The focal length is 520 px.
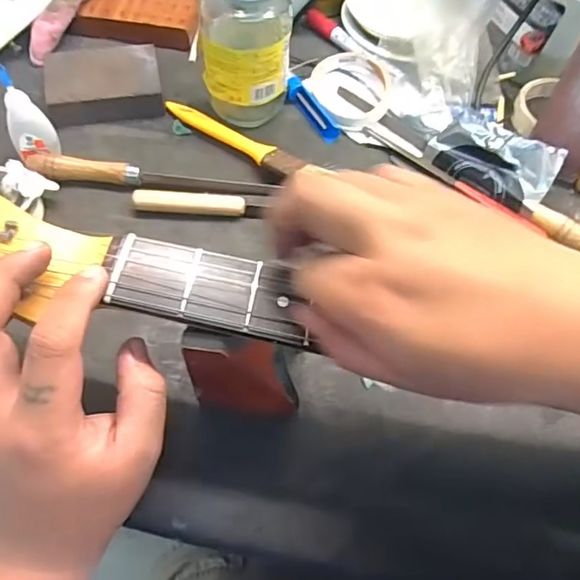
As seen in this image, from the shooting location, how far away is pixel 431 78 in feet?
1.585

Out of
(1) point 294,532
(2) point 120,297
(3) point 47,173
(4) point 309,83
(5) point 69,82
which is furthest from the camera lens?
(4) point 309,83

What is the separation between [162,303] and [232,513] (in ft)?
0.489

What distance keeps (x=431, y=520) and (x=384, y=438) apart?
88mm

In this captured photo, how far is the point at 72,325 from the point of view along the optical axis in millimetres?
236

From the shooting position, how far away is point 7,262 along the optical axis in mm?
248

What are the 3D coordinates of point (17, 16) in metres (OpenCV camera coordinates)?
(-0.254, -0.255, 0.483)

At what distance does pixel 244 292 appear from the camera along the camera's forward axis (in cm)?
27.7

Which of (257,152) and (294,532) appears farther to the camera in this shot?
(257,152)

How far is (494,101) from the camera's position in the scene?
50.3 cm

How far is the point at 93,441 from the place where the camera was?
0.253 m

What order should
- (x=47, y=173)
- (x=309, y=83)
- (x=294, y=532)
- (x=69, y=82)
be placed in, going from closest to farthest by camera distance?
1. (x=294, y=532)
2. (x=47, y=173)
3. (x=69, y=82)
4. (x=309, y=83)

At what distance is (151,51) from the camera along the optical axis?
487 mm

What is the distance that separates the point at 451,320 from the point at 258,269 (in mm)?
117

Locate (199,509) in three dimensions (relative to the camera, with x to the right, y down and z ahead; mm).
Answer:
(-57, 138, 327)

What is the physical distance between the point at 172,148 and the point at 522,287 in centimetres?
34.3

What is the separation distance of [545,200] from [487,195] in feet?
0.208

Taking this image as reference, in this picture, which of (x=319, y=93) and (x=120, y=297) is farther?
(x=319, y=93)

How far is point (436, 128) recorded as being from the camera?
480 millimetres

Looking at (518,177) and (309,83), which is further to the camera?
(309,83)

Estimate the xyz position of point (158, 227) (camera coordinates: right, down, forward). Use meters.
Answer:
(-0.106, -0.051, 0.416)

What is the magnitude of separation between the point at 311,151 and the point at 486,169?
0.154 m

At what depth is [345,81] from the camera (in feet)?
1.669
